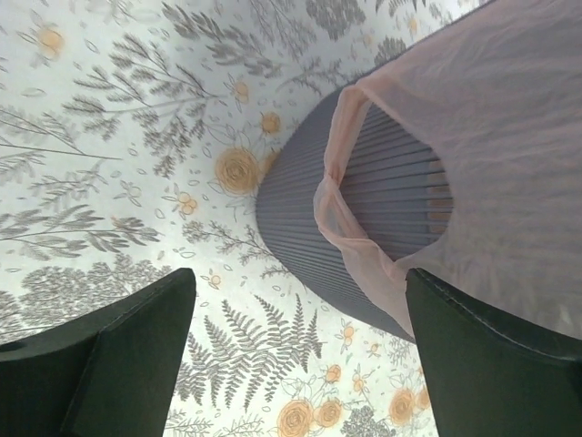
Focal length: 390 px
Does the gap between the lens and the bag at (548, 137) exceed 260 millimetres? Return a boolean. False
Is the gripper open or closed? It is open.
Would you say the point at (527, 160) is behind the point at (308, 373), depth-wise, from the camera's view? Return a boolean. False
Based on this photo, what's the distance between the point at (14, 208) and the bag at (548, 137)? Approximately 294 millimetres
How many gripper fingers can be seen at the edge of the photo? There are two gripper fingers in view.
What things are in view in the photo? A dark grey ribbed container, a thin pinkish sheet or liner, a surface with a floral print, and two black gripper fingers are in view.
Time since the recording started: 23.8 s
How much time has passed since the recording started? 23.8 seconds have passed since the recording started.
